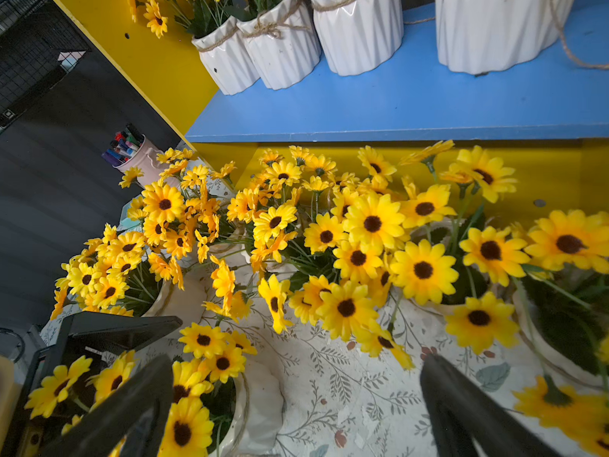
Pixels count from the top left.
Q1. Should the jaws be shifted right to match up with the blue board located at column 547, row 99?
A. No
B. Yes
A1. B

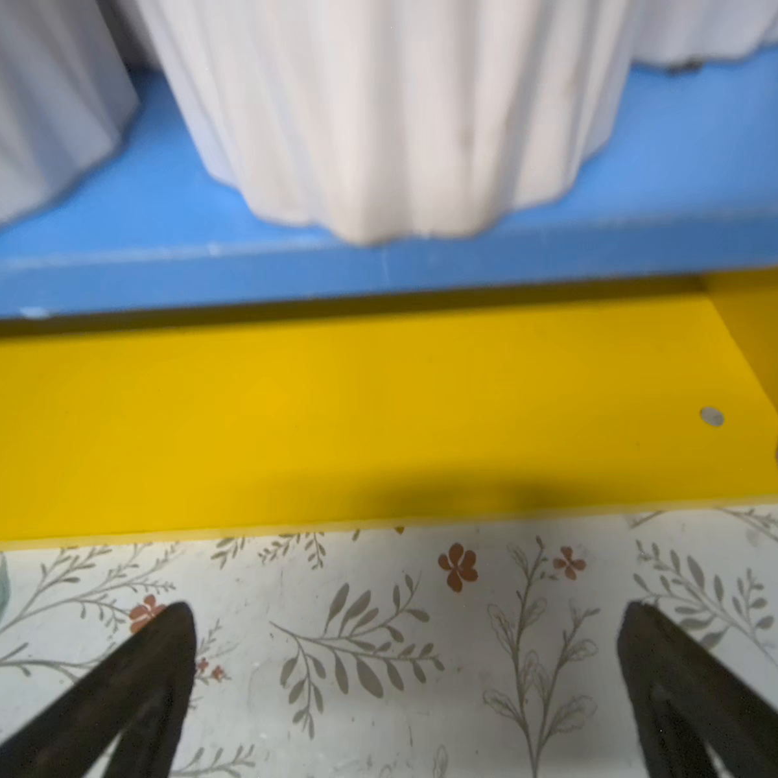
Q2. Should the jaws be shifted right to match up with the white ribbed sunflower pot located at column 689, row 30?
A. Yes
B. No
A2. A

